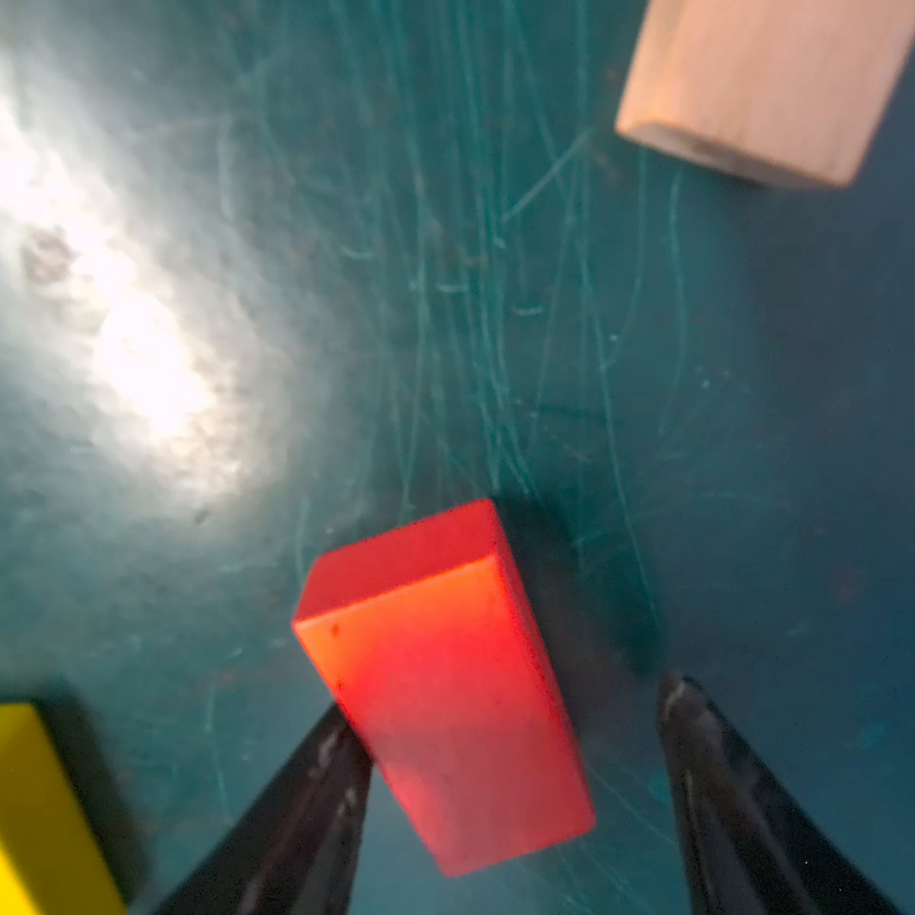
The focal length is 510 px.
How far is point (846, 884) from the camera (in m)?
0.059
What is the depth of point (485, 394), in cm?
7.8
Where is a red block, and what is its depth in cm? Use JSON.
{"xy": [415, 624], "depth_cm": 7.5}
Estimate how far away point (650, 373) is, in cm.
8.0
